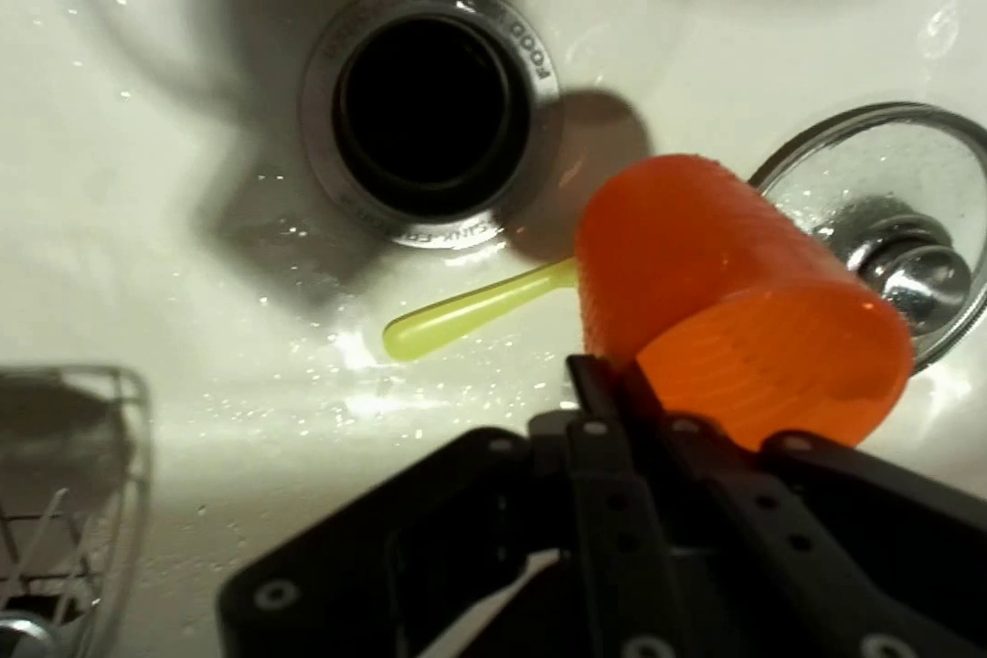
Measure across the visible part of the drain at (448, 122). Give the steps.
True size: about 8.6 cm
Edges: (337, 85), (523, 147)
Size in the image = sqrt((523 - 337)^2 + (147 - 85)^2) = 196 px
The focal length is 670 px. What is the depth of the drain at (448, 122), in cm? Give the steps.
Depth = focal length * true size / size in the image = 670 * 8.6 / 196 = 29.4 cm
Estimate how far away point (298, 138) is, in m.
0.284
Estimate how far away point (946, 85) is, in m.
0.308
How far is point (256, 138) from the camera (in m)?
0.281
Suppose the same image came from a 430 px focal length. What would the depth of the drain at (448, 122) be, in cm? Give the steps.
Depth = focal length * true size / size in the image = 430 * 8.6 / 196 = 18.9 cm
